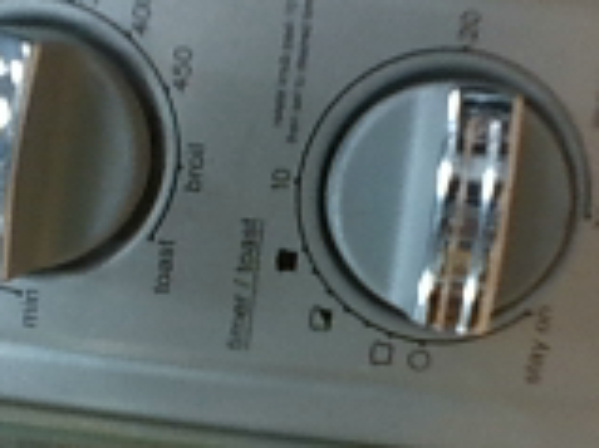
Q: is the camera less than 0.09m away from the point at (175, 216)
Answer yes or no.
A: No
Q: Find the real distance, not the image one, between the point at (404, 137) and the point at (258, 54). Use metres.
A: 0.025
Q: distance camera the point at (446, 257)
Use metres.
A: 0.156
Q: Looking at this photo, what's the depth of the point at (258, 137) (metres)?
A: 0.170
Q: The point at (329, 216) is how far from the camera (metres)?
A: 0.170
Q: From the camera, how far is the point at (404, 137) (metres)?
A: 0.165
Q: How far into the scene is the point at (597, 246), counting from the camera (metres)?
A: 0.174
